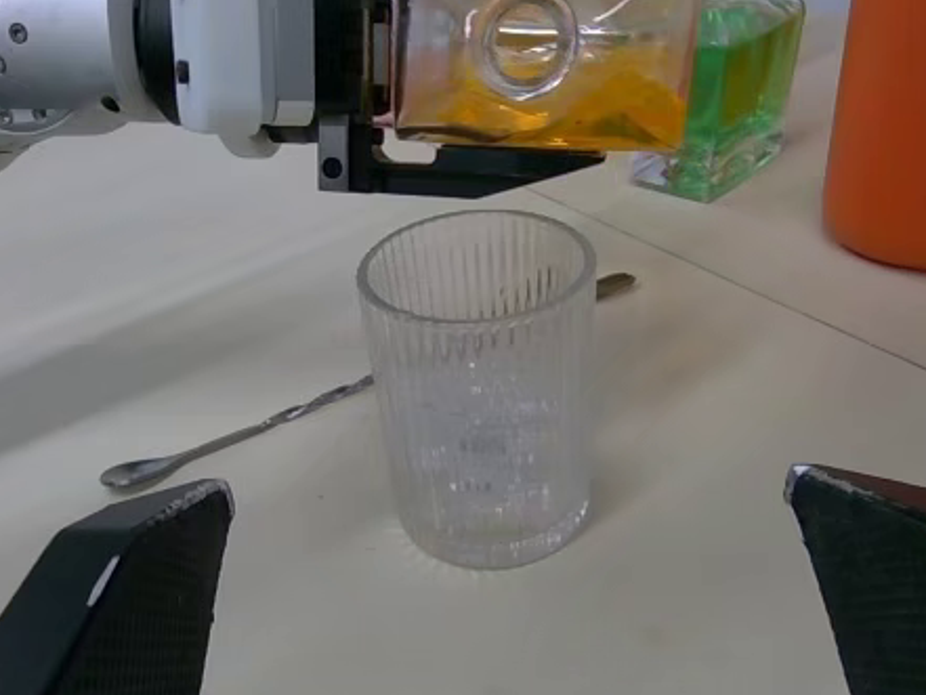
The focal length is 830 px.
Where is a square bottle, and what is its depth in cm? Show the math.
Position in the image: (542, 57)
Edge pixels: (396, 43), (692, 56)
Apparent size = √((692 − 396)² + (56 − 43)²) = 296 px
True size ≈ 8.1 cm
Depth = focal length × true size / apparent size = 830 × 8.1 / 296 = 22.7 cm
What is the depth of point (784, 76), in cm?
46.7
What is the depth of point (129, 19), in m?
0.239
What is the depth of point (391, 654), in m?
0.242
